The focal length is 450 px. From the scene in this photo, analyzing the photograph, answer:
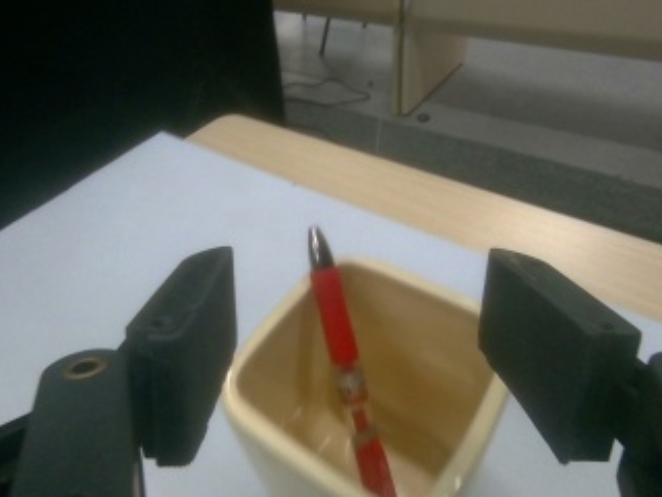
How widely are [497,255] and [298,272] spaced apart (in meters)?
0.250

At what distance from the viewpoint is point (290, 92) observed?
216.4cm

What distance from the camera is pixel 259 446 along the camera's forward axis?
13.8 centimetres

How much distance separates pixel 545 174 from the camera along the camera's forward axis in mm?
1569

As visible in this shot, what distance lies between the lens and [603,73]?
207.5cm

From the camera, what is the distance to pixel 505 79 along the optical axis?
6.859ft

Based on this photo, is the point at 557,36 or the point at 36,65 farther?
the point at 557,36

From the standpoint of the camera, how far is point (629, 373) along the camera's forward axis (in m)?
0.068

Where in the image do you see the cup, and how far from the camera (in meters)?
[245,406], 0.144 meters

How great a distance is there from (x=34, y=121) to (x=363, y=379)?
83.4cm

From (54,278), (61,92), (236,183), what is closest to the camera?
(54,278)

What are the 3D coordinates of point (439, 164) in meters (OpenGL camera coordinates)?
(0.398, 0.308, -1.664)

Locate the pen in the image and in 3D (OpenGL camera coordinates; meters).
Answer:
[338, 315], at (0.003, -0.026, -0.172)

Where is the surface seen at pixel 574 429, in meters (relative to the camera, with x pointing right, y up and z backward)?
(0.038, -0.029, -0.072)

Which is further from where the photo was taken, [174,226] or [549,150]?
[549,150]

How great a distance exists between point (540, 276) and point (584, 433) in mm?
28

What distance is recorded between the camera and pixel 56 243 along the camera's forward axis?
38.1 centimetres

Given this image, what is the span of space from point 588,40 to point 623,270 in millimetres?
1322

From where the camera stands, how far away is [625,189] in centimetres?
148.2
